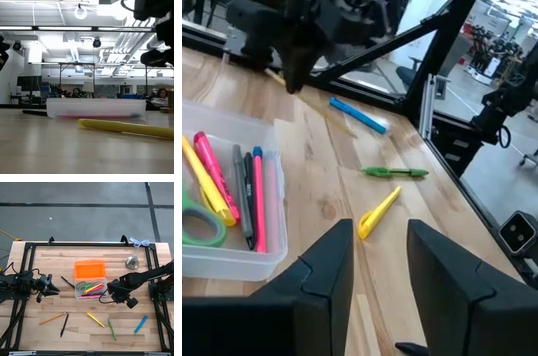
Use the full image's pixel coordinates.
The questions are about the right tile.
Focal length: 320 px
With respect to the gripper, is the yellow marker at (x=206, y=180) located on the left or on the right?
Left.
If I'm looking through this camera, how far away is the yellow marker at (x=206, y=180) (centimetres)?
30.4 cm.
